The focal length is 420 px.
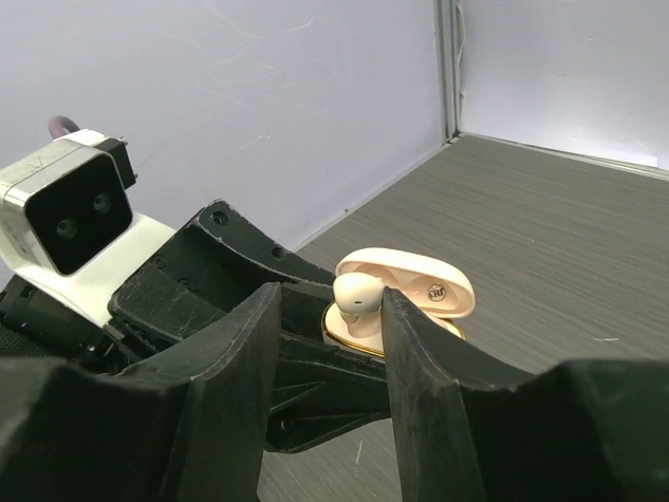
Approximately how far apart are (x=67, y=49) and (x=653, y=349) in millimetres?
700

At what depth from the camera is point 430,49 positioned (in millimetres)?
772

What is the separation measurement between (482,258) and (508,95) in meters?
0.378

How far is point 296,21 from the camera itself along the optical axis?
1.951ft

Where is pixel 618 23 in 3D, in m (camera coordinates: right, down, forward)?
(0.399, -0.319, 0.572)

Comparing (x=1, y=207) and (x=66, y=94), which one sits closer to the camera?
(x=1, y=207)

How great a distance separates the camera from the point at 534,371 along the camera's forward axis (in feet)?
1.412

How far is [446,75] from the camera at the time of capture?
810 mm

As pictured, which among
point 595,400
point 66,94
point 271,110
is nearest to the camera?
point 595,400

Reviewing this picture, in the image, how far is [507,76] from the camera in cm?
74.6

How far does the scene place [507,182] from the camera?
68.9 cm

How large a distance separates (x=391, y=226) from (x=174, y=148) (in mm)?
342

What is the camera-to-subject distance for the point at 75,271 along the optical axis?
172mm

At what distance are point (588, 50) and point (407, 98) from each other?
29.7cm

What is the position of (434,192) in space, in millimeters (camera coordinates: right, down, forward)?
(173, -100, 713)

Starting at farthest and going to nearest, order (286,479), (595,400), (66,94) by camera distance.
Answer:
1. (66,94)
2. (286,479)
3. (595,400)

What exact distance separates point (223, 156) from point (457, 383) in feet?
1.954

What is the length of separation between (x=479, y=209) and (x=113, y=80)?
21.08 inches

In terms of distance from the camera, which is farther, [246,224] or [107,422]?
[246,224]

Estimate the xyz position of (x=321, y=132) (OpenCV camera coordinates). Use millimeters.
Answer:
(-21, -199, 696)

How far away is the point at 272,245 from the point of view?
198 millimetres

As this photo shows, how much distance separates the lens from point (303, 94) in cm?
64.8

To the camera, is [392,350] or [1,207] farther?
[1,207]
